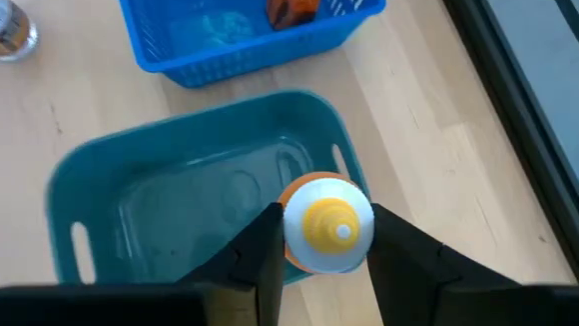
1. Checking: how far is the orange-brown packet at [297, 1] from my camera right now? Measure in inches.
8.1
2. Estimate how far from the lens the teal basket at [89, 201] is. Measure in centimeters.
18.4
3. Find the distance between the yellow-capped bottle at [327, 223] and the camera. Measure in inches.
3.4
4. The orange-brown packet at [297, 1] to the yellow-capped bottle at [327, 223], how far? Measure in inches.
6.6
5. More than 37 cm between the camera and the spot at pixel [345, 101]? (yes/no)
no
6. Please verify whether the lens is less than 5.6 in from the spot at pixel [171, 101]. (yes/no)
no
